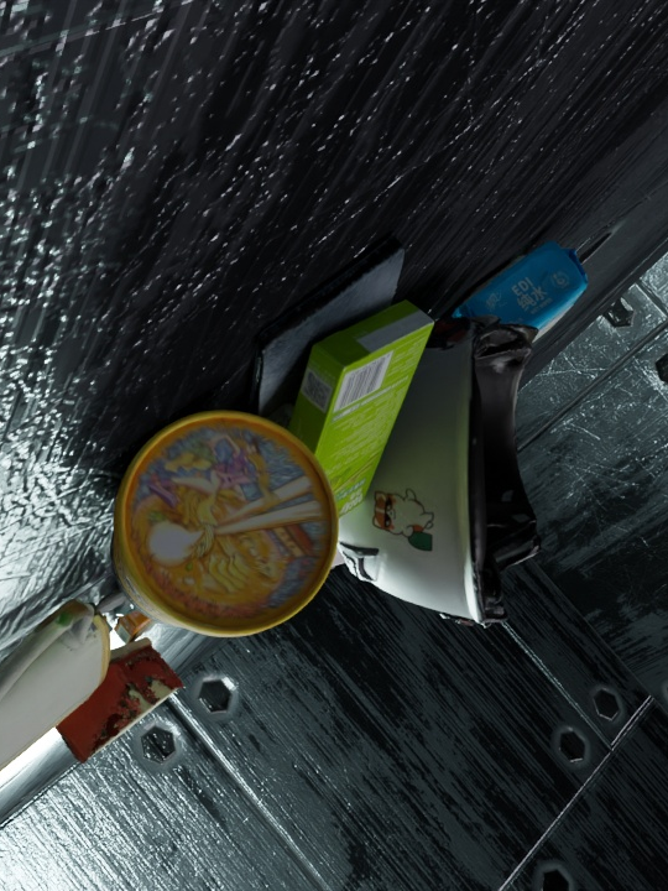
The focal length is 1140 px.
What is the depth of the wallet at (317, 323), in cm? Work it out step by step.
Edges: (400, 241), (251, 405)
Actual size ~ 12.4 cm
Size in pixels = sqrt((400 - 251)**2 + (405 - 241)**2) = 222 px
Depth = focal length * actual size / size in pixels = 1140 * 12.4 / 222 = 63.7 cm
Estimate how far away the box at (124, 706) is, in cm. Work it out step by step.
Edges: (61, 737), (163, 658)
Actual size ~ 12.2 cm
Size in pixels = sqrt((163 - 61)**2 + (737 - 658)**2) = 129 px
Depth = focal length * actual size / size in pixels = 1140 * 12.2 / 129 = 107.8 cm
